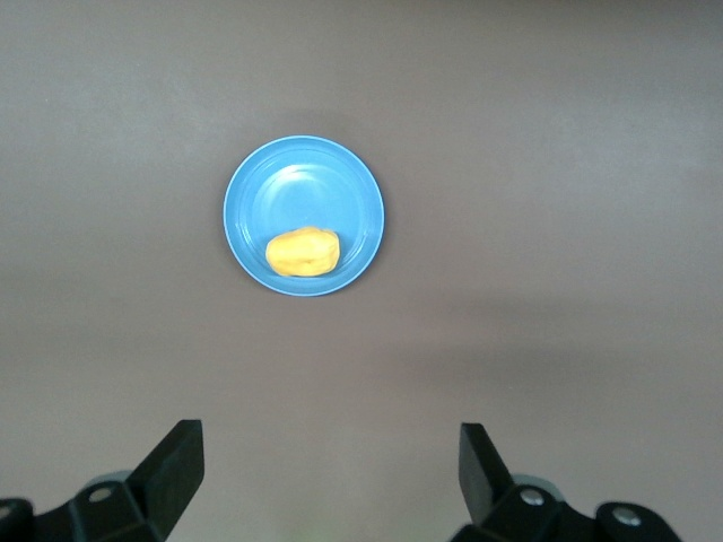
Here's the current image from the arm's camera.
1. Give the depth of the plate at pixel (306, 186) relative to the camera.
55.2 centimetres
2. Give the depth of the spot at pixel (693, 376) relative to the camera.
61.8 centimetres
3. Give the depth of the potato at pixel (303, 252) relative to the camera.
52.1 centimetres
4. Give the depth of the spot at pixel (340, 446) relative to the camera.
61.9 centimetres
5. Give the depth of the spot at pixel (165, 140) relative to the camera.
54.3 centimetres
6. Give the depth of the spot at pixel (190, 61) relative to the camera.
52.8 centimetres
